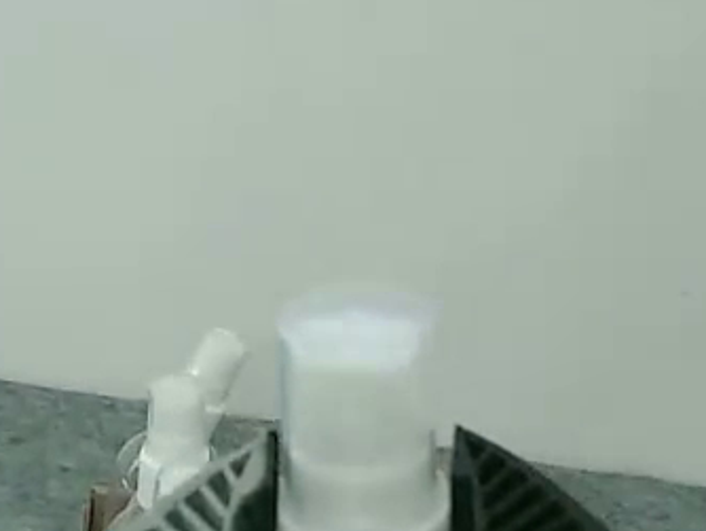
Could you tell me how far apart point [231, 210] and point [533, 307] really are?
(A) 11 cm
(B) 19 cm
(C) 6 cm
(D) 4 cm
(B) 19 cm
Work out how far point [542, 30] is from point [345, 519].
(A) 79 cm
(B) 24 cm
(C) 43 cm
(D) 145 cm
(C) 43 cm
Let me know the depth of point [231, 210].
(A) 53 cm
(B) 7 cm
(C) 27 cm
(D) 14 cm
(A) 53 cm
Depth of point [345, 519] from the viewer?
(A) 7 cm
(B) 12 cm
(B) 12 cm
